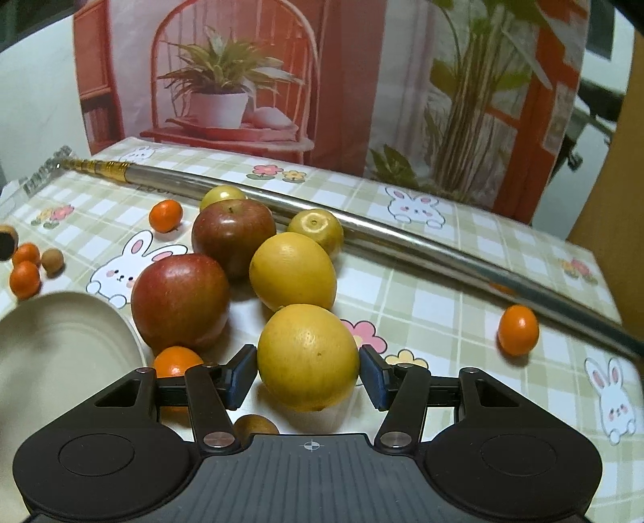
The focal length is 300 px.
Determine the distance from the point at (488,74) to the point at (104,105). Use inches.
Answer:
36.4
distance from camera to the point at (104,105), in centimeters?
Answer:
58.6
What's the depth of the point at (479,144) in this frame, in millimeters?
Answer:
460
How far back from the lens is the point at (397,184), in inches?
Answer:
22.9
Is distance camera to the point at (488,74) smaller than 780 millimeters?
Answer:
yes
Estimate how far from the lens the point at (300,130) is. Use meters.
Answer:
0.568
